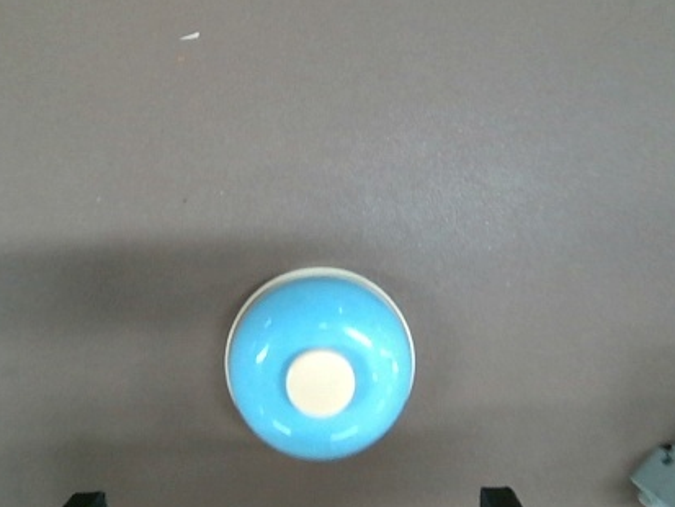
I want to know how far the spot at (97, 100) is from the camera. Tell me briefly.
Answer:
It's about 216 mm away.
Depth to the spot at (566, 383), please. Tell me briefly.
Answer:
Maybe 224 mm.
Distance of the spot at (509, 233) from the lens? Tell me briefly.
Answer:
The spot at (509, 233) sits about 223 mm away.
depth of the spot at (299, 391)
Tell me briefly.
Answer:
Roughly 180 mm from the viewpoint.
